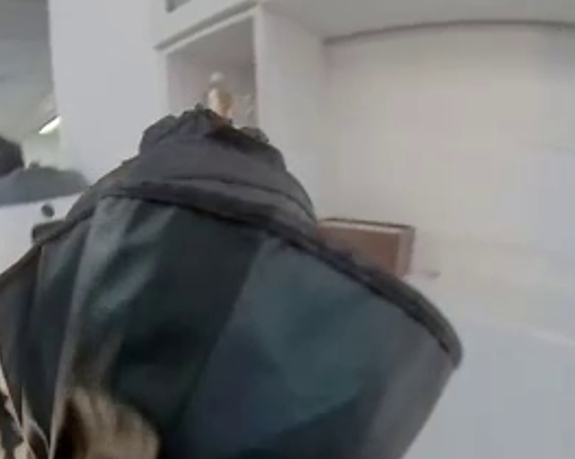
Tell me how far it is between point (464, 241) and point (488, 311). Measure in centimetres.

21.3 centimeters

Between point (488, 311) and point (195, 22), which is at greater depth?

point (195, 22)

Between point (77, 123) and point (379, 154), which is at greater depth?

point (77, 123)

